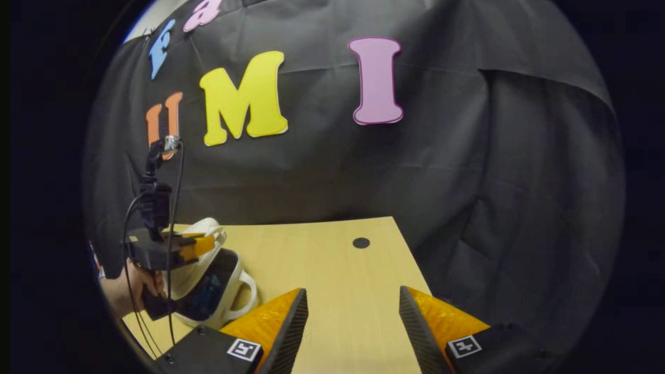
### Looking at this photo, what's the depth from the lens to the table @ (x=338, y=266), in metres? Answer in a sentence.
The estimated depth of the table @ (x=338, y=266) from the camera is 0.619 metres.

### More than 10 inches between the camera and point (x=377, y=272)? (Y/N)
Y

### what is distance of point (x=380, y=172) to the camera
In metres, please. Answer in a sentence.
Relative to the camera, point (x=380, y=172) sits at a depth of 0.764 metres.

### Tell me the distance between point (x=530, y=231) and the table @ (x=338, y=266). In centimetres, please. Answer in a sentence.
Going straight from point (x=530, y=231) to the table @ (x=338, y=266) covers 73.6 centimetres.

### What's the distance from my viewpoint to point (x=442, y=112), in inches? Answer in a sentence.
The depth of point (x=442, y=112) is 26.9 inches.

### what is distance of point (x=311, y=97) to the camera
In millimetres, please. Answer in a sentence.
The distance from the camera to point (x=311, y=97) is 659 millimetres.

